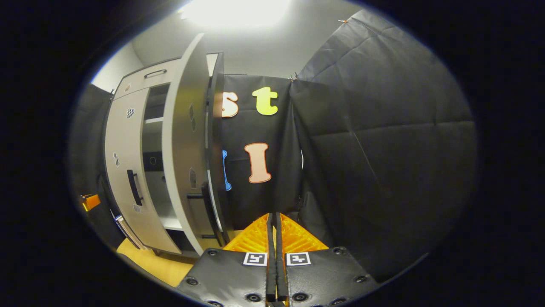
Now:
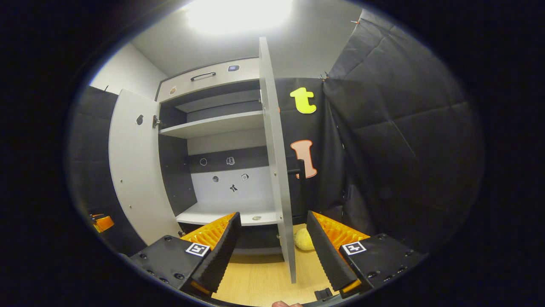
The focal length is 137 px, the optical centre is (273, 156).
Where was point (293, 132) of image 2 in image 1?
[249, 134]
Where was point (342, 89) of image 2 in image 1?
[307, 92]
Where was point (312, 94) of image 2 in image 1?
[276, 95]
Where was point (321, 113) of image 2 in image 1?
[283, 115]
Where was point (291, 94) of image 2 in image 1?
[253, 93]
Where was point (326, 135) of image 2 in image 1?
[285, 139]
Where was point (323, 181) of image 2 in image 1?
[278, 185]
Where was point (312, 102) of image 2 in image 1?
[274, 104]
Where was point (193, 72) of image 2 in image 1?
[149, 68]
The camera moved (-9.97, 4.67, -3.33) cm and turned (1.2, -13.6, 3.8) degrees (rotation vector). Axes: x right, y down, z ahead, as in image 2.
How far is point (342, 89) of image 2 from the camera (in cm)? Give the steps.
In image 1: (307, 92)
Lens distortion: too large to triangulate
Depth by eye ~ 70.0 cm
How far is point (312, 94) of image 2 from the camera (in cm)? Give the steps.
In image 1: (276, 95)
Lens distortion: too large to triangulate
Depth by eye ~ 96.2 cm
